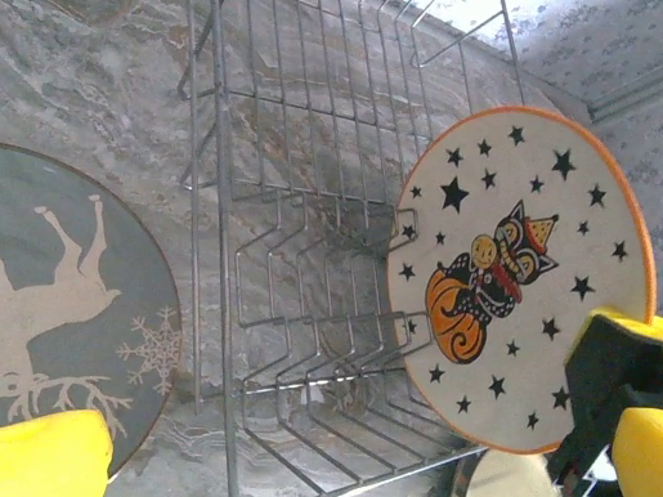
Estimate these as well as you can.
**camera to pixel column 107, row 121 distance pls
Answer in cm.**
35.9cm

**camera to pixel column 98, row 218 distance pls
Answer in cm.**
32.3cm

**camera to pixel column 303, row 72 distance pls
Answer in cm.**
47.7cm

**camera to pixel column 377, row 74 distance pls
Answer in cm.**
53.8cm

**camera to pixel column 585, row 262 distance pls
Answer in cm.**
26.9cm

